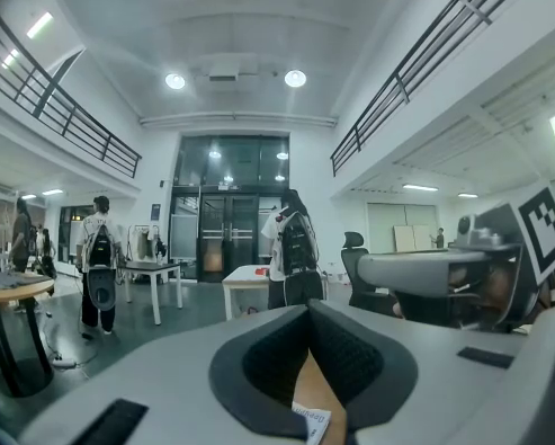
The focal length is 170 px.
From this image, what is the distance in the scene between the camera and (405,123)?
1.624 m

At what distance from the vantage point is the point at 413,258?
100mm

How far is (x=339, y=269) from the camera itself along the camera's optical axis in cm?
404.7

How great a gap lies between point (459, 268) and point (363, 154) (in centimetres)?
338.7

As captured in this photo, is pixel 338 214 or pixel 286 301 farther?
pixel 338 214

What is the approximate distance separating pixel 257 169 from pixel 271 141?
96.4 cm

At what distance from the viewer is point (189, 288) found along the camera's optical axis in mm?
3446

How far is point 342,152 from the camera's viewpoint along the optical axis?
146.26 inches

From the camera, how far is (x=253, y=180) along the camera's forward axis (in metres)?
4.451

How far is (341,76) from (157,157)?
198.35 inches

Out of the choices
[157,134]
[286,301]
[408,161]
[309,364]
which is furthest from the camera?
[157,134]

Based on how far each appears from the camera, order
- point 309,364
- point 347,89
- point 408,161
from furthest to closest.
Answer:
point 347,89
point 408,161
point 309,364

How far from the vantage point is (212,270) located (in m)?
4.129

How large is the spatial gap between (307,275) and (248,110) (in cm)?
471.8

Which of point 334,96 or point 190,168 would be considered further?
point 190,168

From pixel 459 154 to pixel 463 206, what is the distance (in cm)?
334.4

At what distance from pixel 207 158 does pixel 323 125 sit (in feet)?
11.130

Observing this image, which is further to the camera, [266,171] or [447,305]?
[266,171]

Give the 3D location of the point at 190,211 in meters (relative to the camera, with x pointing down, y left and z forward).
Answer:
(-0.285, 2.265, 4.298)

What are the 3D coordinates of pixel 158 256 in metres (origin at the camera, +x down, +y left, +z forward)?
(0.518, 1.865, 2.422)

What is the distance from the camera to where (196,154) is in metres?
4.421

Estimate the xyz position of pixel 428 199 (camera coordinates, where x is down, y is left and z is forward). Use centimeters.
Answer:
(-76.1, -498.4, 428.7)

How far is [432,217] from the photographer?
4342 mm
